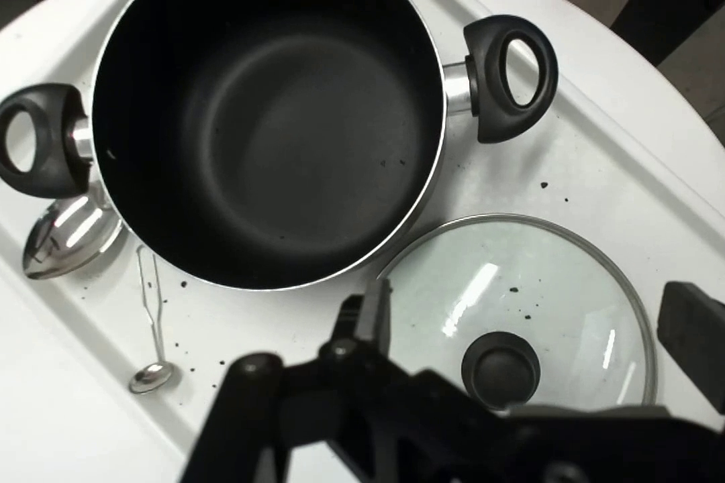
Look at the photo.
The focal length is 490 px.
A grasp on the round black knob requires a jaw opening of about 2.3 in.
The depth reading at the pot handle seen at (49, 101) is 13.5 in.
